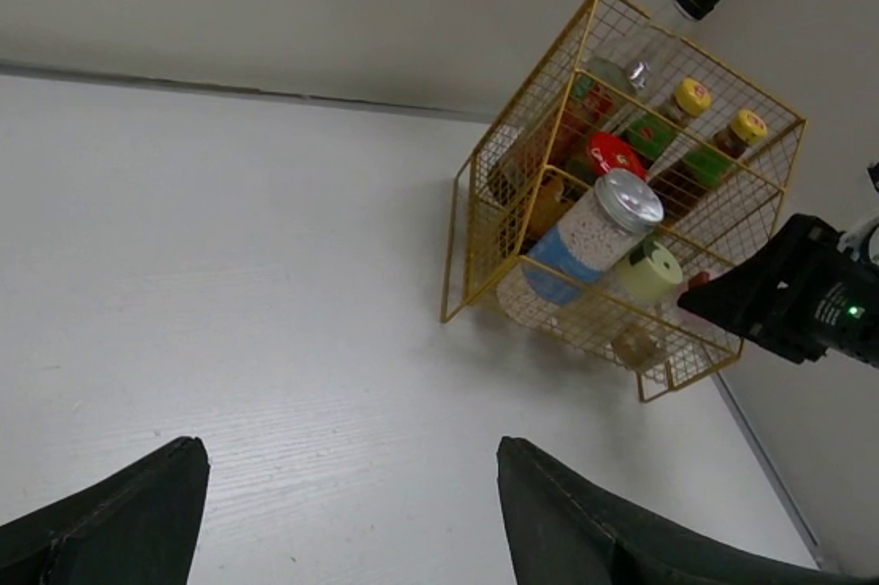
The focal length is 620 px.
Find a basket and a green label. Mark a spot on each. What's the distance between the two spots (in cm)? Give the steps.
Basket: pixel (668, 349), depth ≈ 59.2 cm
Green label: pixel (708, 165), depth ≈ 57.7 cm
Offset in the image plane ≈ 17.5 cm
Depth offset = 59.2 - 57.7 = 1.5 cm
Straight-line distance = √(offset in the image plane² + depth offset²) = √(17.5² + 1.5²) = 17.6 cm
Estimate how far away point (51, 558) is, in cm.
7.8
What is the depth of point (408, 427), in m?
0.520
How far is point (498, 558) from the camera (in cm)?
49.9
